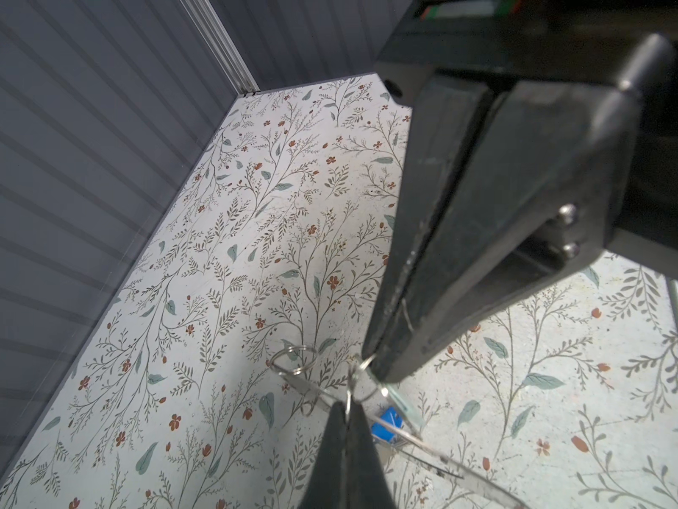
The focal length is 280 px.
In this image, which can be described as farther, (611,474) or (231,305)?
(231,305)

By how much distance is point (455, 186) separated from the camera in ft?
0.229

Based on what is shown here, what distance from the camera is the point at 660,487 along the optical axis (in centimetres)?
19.1

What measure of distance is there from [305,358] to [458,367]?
162 millimetres

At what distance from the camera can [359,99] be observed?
52.2cm

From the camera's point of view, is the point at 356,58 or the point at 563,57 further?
the point at 356,58

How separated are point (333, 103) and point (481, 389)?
1.646 ft

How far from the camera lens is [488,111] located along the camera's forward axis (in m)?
0.065

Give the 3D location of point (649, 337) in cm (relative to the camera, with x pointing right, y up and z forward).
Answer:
(25.7, -6.4, 22.9)

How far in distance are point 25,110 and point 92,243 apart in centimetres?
19.3

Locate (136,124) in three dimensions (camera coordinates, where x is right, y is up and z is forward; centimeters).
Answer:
(-37.5, 22.5, 53.8)

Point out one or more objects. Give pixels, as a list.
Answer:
- mint-green tag (403,404)

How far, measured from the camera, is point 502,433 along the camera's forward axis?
0.234m

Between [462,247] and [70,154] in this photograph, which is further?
[70,154]

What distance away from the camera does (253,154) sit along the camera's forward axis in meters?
0.559

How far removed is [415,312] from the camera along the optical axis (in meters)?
0.075

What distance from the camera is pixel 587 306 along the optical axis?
254 mm

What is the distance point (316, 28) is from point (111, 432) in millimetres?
722
